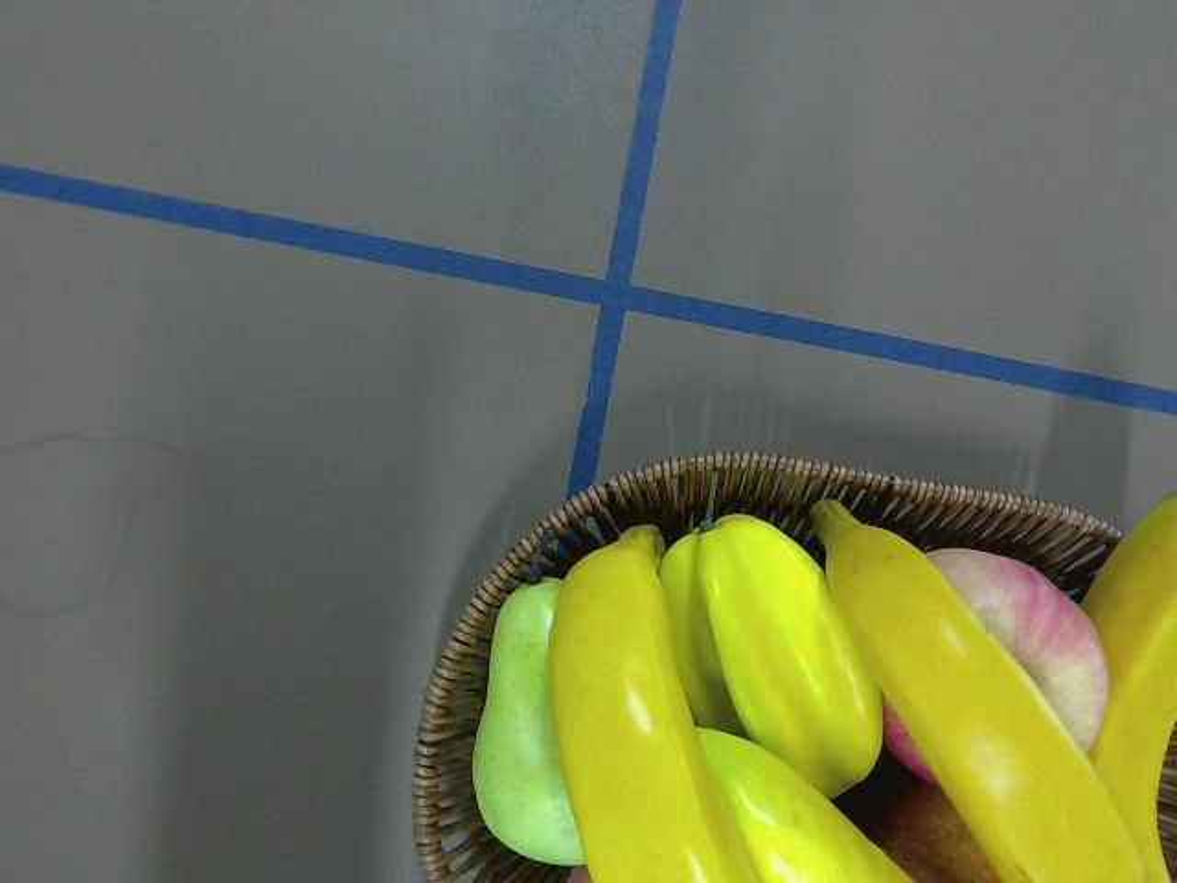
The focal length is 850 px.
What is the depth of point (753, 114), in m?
0.346
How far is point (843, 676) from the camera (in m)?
0.266
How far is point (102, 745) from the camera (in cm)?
32.5
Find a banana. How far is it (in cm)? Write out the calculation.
Location: (1027, 791)
Edges: (912, 734), (1019, 667)
Size in the image = √((1019 − 912)² + (734 − 667)²) = 126 px
Actual size ≈ 3.5 cm
Depth = focal length × actual size ÷ size in the image = 850 × 3.5 ÷ 126 = 23.6 cm
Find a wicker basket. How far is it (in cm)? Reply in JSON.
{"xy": [681, 492], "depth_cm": 31.1}
